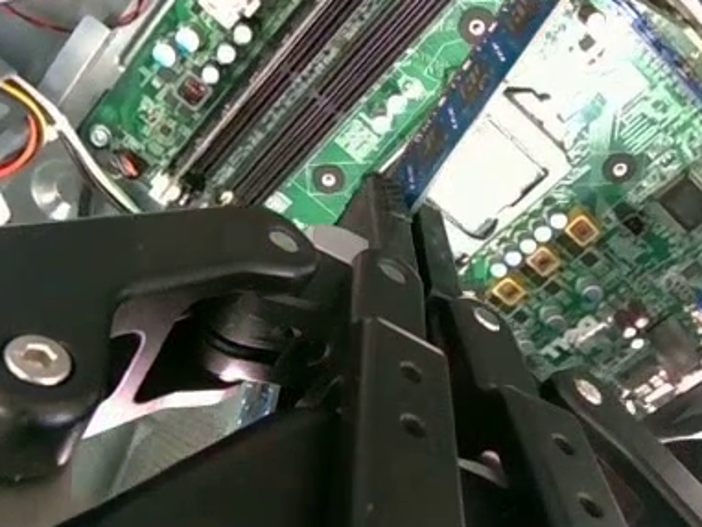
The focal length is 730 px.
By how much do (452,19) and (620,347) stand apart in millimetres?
156

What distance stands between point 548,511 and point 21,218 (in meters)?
0.27

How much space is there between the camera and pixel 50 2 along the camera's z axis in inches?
10.12

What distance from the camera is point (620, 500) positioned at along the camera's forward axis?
10.7cm

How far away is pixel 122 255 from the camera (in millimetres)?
95

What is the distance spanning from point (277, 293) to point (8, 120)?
0.562 feet

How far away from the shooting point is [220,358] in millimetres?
113

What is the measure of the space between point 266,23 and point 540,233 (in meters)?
0.12

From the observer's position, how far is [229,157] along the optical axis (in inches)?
10.37

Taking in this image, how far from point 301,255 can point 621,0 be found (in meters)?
0.16

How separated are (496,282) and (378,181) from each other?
0.14 metres

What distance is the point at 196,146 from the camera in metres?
0.25

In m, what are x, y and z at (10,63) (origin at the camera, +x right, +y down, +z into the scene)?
(-0.127, -0.074, 0.268)

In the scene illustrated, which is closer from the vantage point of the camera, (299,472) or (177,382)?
(299,472)

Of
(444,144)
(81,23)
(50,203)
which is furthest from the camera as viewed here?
(50,203)

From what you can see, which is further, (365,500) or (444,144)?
(444,144)

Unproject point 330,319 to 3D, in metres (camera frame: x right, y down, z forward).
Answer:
(-0.003, 0.009, 0.115)

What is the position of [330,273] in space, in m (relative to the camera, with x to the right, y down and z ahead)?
(-0.003, 0.002, 0.124)

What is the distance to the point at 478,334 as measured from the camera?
0.398 ft

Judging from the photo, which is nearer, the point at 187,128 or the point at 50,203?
the point at 187,128

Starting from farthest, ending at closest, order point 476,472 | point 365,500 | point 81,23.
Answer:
point 81,23 → point 476,472 → point 365,500

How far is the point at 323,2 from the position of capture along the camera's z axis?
23.5cm

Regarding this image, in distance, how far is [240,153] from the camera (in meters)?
0.26
